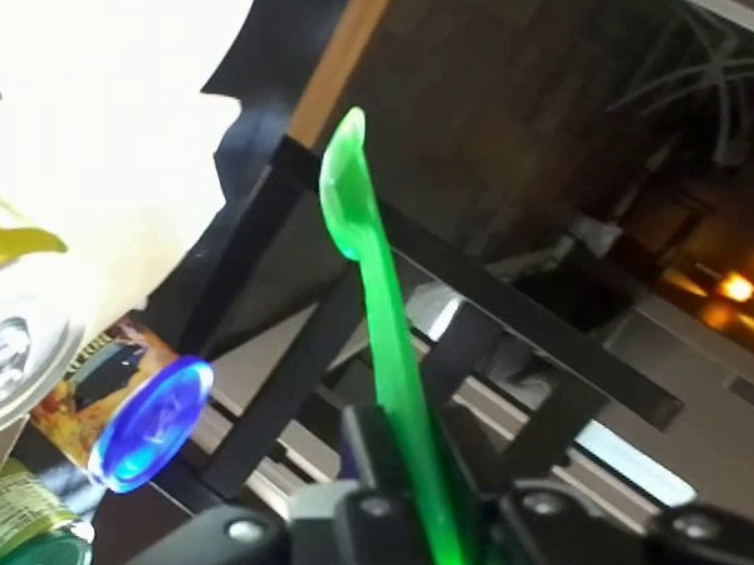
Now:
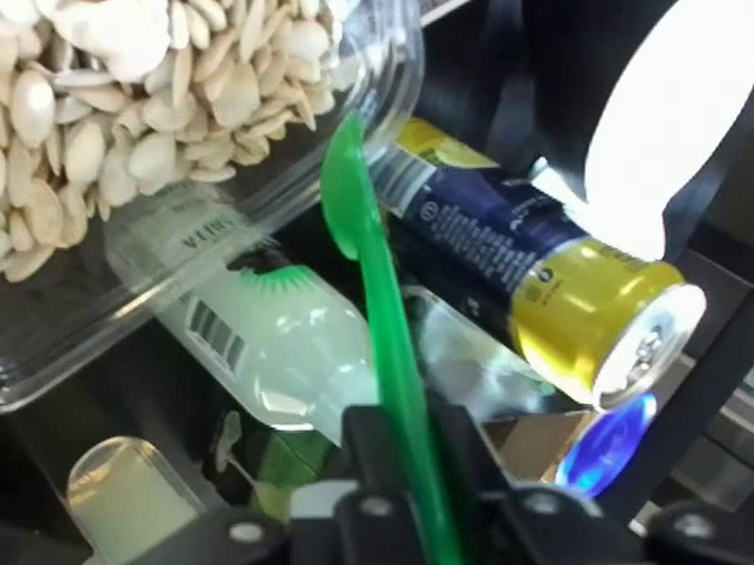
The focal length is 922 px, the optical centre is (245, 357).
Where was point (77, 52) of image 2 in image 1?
out of view
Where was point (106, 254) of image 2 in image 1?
out of view
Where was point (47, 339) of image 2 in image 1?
out of view
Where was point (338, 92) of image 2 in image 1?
out of view
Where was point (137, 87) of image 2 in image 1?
out of view
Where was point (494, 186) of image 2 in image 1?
out of view
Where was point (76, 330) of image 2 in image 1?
out of view
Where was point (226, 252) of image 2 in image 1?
out of view
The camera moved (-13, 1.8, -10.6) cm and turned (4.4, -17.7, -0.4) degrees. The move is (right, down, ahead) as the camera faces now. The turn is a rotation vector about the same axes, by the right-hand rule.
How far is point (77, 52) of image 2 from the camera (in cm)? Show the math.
Same point in image 1: out of view, so can't triangulate
Depth by eye ≈ 24.9 cm
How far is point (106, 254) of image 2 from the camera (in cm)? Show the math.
Same point in image 1: out of view, so can't triangulate
Depth by eye ≈ 28.9 cm
